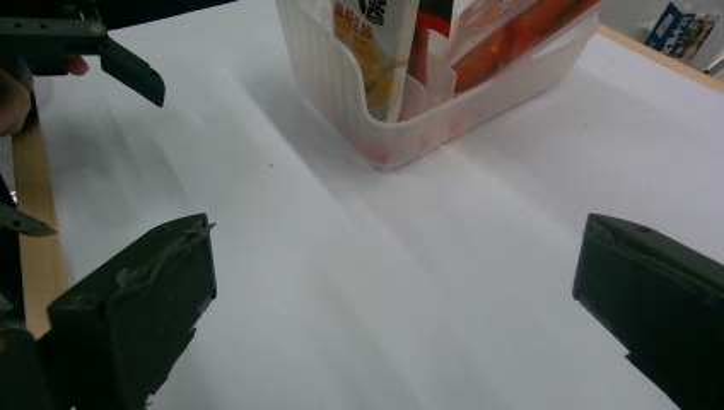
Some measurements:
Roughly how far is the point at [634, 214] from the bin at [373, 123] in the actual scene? 18.3 cm
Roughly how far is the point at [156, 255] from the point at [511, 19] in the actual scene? 25.8 cm
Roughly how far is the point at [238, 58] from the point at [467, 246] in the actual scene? 27.5 cm
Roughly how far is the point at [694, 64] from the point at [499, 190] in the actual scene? 158.1 cm
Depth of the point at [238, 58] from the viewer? 35.2 cm
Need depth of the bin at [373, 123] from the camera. 22.3 cm
